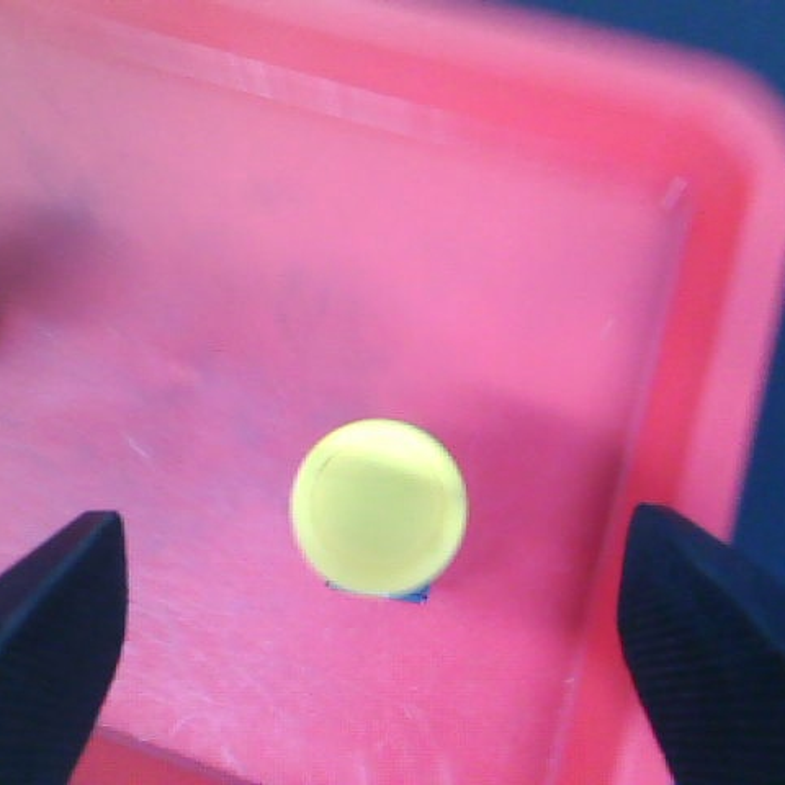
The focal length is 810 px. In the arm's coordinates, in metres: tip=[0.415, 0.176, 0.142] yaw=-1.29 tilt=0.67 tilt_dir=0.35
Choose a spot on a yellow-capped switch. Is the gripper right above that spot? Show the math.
Yellow-capped switch: at (378, 506)
Spot straight below the gripper: (388, 584)
Gap right in the image ≈ -0.002 m
Gap up in the image ≈ 0.017 m
Image right, in the arm's axes = (cos(yaw), sin(yaw)) = (cos(-1.29), sin(-1.29)) = (0.277, -0.961)
Image up, in the arm's axes = (-sin(yaw), cos(yaw)) = (0.961, 0.277)
Move = gap right · image right + gap up · image up = -0.002 · (0.277, -0.961) + 0.017 · (0.961, 0.277) = (0.016, 0.007) m
New position = tip + move = (0.415, 0.176) + (0.016, 0.007) = (0.431, 0.183) m
Length of the move = √(0.016² + 0.007²) = 0.017 m
Lined up (within 0.02 m)? 0.017 < 0.02, so yes
